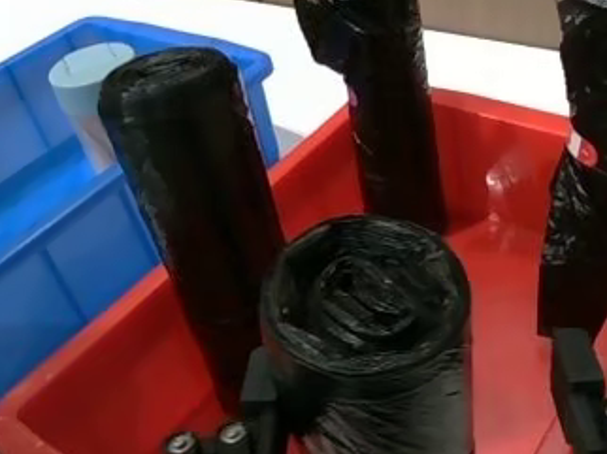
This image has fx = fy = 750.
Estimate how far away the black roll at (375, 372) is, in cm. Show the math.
Actual size ≈ 4.2 cm
Opposite edges: (266, 375), (470, 371)
Apparent size = √((470 − 266)² + (375 − 371)²) = 204 px
Distance from the camera = focal length × actual size / apparent size = 750 × 4.2 / 204 = 15.4 cm
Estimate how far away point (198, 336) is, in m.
0.28
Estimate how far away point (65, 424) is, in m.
0.27
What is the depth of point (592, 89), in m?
0.27
